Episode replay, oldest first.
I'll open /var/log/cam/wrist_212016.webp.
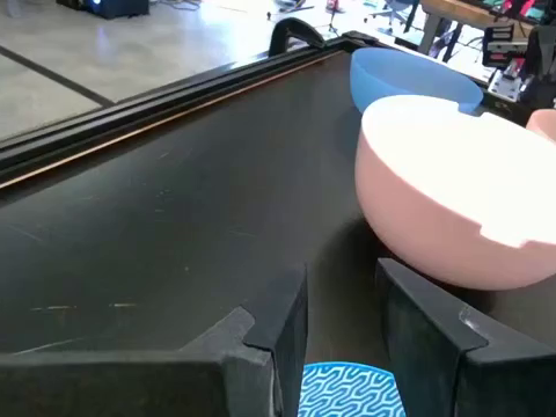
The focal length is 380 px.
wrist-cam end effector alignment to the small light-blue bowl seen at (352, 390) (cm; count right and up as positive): (1.5, -10.8)
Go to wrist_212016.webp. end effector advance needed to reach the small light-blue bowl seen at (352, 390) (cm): 6.4
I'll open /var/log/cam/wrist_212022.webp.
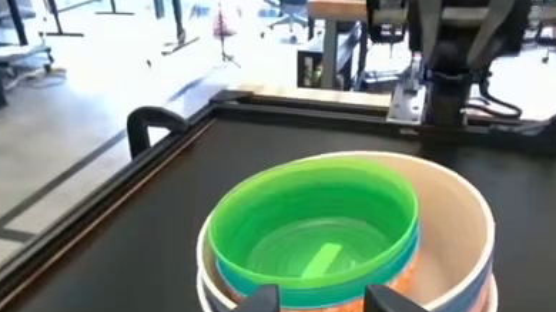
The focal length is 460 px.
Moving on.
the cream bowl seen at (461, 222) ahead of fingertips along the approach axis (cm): 16.1
